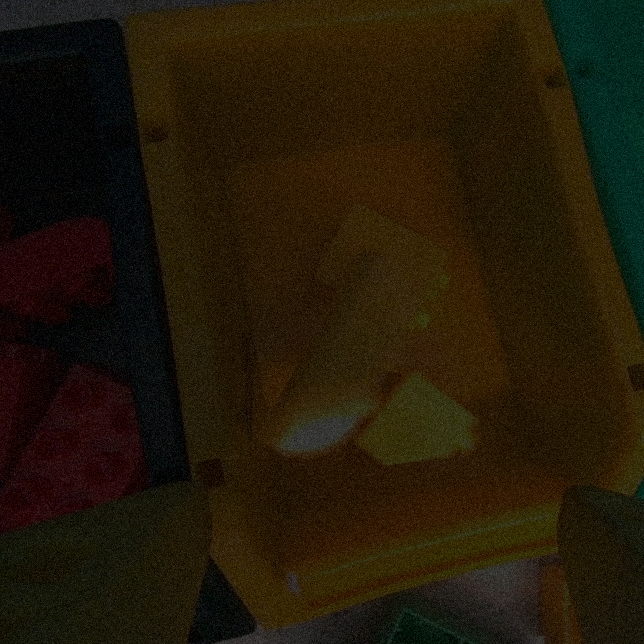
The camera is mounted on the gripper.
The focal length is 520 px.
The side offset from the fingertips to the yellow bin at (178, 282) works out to 52 millimetres left.
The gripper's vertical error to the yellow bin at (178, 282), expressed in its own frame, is 22 millimetres up.
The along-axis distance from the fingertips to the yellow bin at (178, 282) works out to 52 millimetres.
